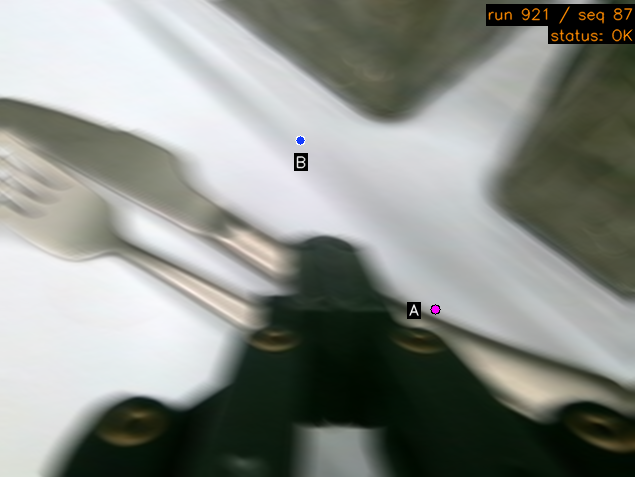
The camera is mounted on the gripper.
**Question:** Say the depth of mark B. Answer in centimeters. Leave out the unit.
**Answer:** 14.2

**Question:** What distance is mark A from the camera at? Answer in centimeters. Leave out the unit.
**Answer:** 11.6

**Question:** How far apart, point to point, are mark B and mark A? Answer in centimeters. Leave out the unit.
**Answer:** 6.7

